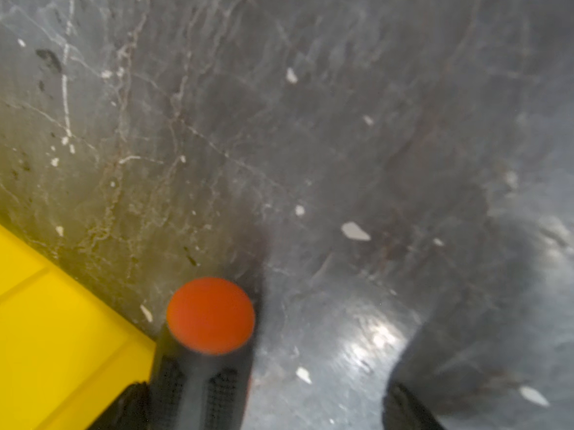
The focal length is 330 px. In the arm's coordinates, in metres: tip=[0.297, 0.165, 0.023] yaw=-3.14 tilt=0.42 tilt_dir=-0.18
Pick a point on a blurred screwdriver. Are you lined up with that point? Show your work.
Blurred screwdriver: pixel (196, 390)
Where the gripper would land: (283, 362)
Error right in the image ≈ -0.011 m
Error up in the image ≈ 0.015 m (measured parallel to the ground, though from here the point appears below the landing spot)
Image right, in the arm's axes = (cos(yaw), sin(yaw)) = (cos(-3.14), sin(-3.14)) = (-1.000, -0.002)
Image up, in the arm's axes = (-sin(yaw), cos(yaw)) = (0.002, -1.000)
Move = error right · image right + error up · image up = -0.011 · (-1.000, -0.002) + 0.015 · (0.002, -1.000) = (0.011, -0.015) m
Goal = tip + move = (0.297, 0.165) + (0.011, -0.015) = (0.308, 0.150) m
Length of the move = √(0.011² + (-0.015)²) = 0.019 m
Lined up (within 0.02 m)? 0.019 < 0.02, so yes
